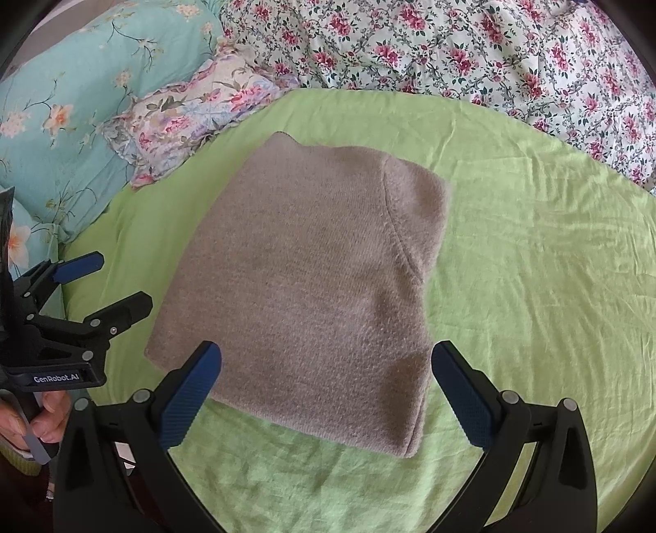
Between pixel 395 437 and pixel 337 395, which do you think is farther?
pixel 337 395

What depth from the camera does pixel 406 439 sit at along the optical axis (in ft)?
0.40

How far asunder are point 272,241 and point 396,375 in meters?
0.14

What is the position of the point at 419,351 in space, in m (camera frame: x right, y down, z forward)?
(0.059, 0.051, 0.145)

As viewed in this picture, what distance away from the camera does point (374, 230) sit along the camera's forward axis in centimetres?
19.5

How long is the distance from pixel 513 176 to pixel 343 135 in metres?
0.27

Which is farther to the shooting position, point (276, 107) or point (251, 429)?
point (276, 107)

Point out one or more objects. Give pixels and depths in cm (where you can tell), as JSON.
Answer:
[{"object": "green sheet", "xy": [533, 263], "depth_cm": 20.8}, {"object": "turquoise flowered pillow", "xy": [82, 103]}, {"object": "rose-print quilt", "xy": [472, 53]}, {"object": "folded taupe knit garment", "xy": [312, 279], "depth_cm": 17.9}, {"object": "ruffled floral pillow", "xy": [193, 119], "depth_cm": 42.7}]

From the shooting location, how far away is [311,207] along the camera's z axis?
21.2 centimetres

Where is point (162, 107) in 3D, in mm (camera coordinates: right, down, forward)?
(-366, -369, 389)

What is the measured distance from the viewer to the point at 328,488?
0.434 ft

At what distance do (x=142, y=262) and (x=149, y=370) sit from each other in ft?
0.57

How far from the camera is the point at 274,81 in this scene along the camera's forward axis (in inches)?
19.50

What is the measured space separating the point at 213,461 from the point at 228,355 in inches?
3.96

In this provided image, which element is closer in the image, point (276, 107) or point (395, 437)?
point (395, 437)

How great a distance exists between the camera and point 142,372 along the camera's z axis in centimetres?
20.4

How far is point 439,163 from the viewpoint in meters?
0.30

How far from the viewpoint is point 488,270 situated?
0.21 metres
